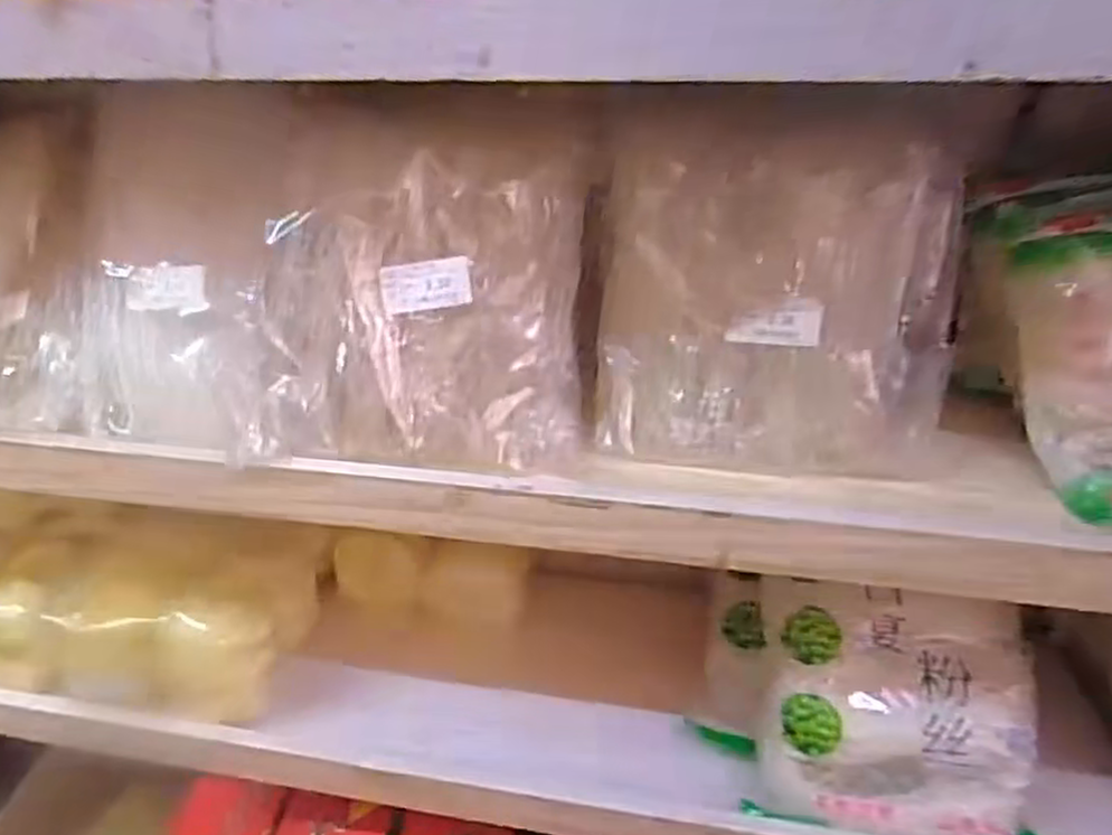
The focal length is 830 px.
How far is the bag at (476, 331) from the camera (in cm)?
54.6
